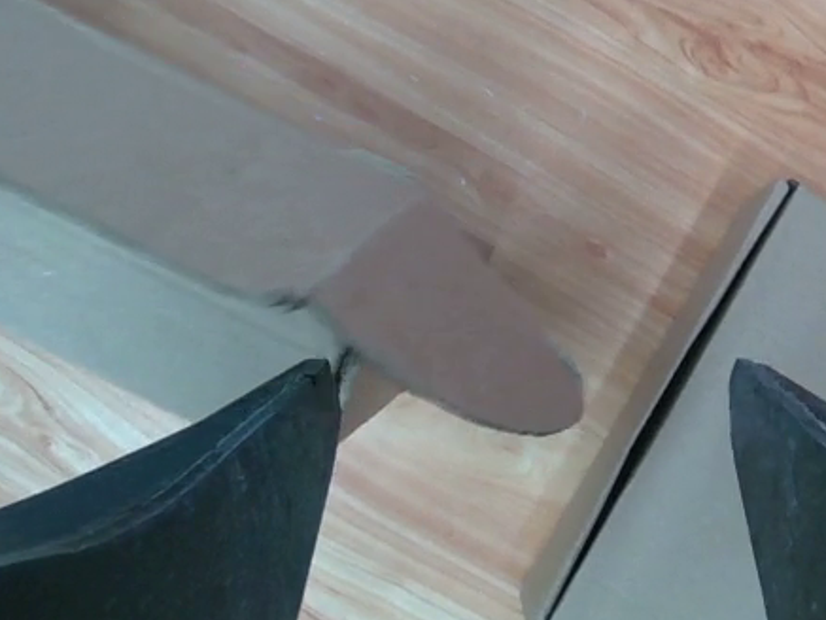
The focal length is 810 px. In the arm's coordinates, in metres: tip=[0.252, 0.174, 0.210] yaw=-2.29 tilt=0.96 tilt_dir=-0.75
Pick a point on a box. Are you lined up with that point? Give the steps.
Box: pixel (823, 301)
Going straight down, the gripper lands at: (511, 369)
Gap right in the picture ≈ 0.111 m
Gap up in the picture ≈ 0.024 m
Picture right, in the arm's axes = (cos(yaw), sin(yaw)) = (cos(-2.29), sin(-2.29)) = (-0.659, -0.752)
Picture up, in the arm's axes = (-sin(yaw), cos(yaw)) = (0.752, -0.659)
Move = gap right * picture right + gap up * picture up = 0.111 * (-0.659, -0.752) + 0.024 * (0.752, -0.659) = (-0.055, -0.099) m
Target = tip + move = (0.252, 0.174) + (-0.055, -0.099) = (0.197, 0.075) m
Length of the move = sqrt((-0.055)^2 + (-0.099)^2) = 0.113 m
Lined up (within 0.02 m)? 0.113 >= 0.02, so no
